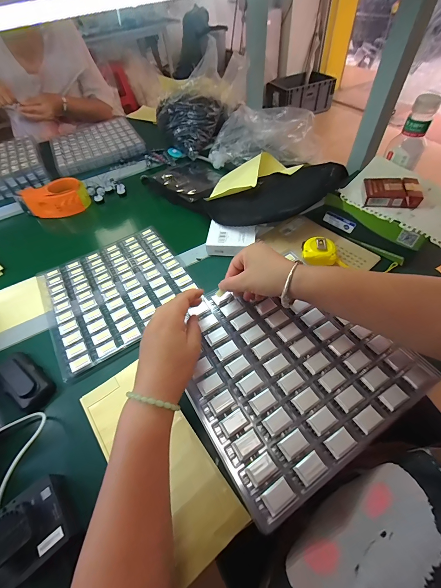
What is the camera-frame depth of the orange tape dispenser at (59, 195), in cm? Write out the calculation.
Opposite edges: (27, 208), (87, 190)
Real size across the view ~ 16.1 cm
Size in pixels = sqrt((87 - 27)**2 + (208 - 190)**2) = 63 px
Focal length ~ 260 px
Depth = focal length * real size / size in pixels = 260 * 16.1 / 63 = 66.4 cm
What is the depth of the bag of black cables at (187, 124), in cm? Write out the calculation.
Opposite edges: (156, 117), (226, 117)
Real size across the view ~ 21.5 cm
Size in pixels = 226 - 156 = 70 px
Depth = focal length * real size / size in pixels = 260 * 21.5 / 70 = 79.9 cm
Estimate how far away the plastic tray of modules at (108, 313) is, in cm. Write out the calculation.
Opposite edges: (55, 354), (190, 276)
Real size across the view ~ 30.3 cm
Size in pixels = sqrt((190 - 55)**2 + (354 - 276)**2) = 156 px
Depth = focal length * real size / size in pixels = 260 * 30.3 / 156 = 50.5 cm
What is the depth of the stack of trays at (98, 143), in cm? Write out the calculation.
Opposite edges: (54, 159), (138, 133)
Real size across the view ~ 28.1 cm
Size in pixels = sqrt((138 - 54)**2 + (159 - 133)**2) = 88 px
Depth = focal length * real size / size in pixels = 260 * 28.1 / 88 = 83.0 cm
